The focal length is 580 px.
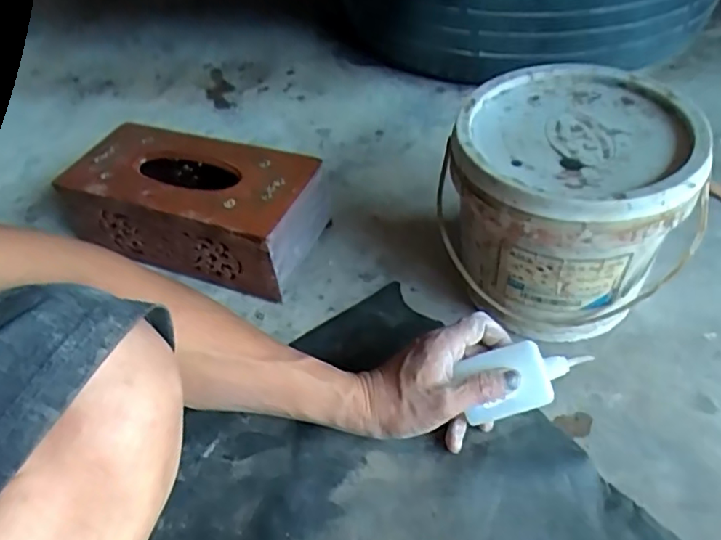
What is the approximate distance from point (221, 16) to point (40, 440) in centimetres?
102.3

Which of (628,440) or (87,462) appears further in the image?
(628,440)

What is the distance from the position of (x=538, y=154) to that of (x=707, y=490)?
28.0 centimetres

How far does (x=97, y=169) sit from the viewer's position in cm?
60.7

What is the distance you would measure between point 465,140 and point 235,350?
24.3 centimetres

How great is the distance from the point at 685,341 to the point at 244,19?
93.1 centimetres

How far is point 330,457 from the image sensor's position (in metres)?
0.46

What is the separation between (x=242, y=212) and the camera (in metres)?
0.54

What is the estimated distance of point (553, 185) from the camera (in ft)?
1.37

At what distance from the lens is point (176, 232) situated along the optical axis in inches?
22.34

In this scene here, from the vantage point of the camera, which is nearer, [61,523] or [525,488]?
[61,523]

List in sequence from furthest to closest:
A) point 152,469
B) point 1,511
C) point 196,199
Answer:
point 196,199, point 152,469, point 1,511

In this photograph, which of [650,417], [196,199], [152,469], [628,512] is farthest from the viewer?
[196,199]

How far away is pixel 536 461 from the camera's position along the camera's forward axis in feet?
1.47

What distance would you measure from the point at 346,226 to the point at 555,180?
0.919 ft

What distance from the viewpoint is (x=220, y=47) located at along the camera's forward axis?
1016 mm

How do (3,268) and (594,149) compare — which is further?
(594,149)

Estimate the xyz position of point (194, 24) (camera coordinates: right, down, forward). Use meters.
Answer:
(-0.318, -0.471, 1.106)

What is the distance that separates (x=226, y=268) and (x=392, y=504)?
0.28 meters

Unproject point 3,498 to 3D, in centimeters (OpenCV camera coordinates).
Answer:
(-15.1, 9.7, 24.5)

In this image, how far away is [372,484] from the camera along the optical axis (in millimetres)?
433

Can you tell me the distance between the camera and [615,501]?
42.8 centimetres

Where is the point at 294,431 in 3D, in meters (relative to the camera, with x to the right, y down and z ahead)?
(-0.054, 0.132, 0.472)
